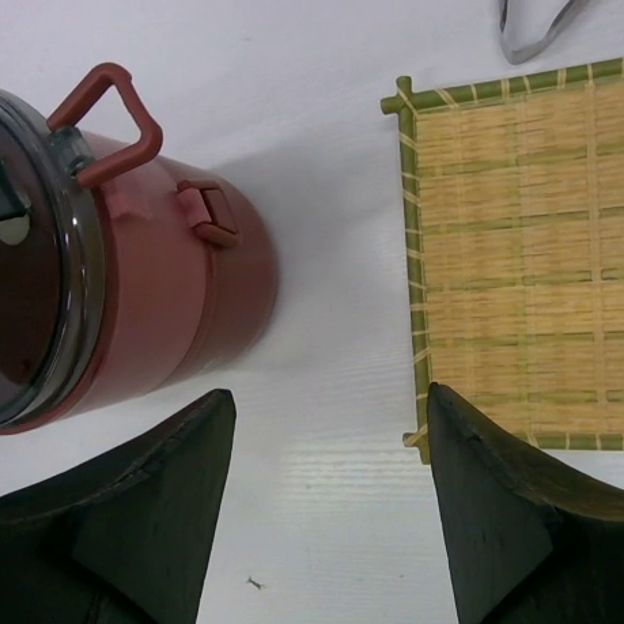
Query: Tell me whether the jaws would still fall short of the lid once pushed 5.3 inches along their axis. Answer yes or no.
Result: no
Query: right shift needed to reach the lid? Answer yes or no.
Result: no
